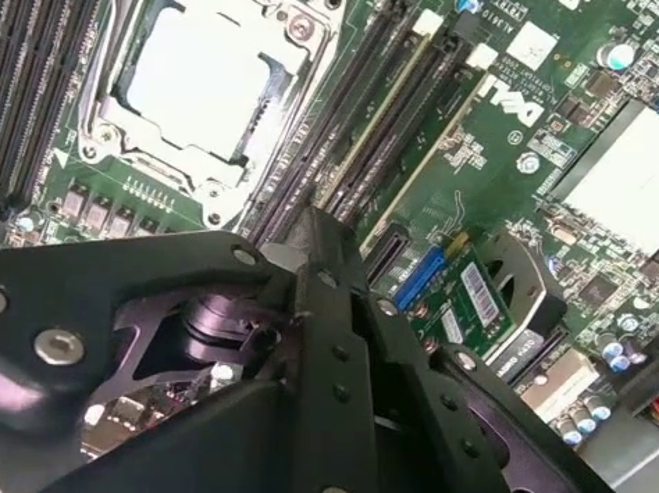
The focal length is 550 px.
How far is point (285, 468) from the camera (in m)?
0.070
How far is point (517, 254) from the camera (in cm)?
18.0
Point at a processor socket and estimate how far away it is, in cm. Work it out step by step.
Position in the image: (209, 63)
Opposite edges: (95, 49), (300, 114)
Apparent size = sqrt((300 - 95)^2 + (114 - 49)^2) = 215 px
True size ≈ 7.8 cm
Distance = focal length * true size / apparent size = 550 * 7.8 / 215 = 20.0 cm
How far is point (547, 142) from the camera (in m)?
0.203
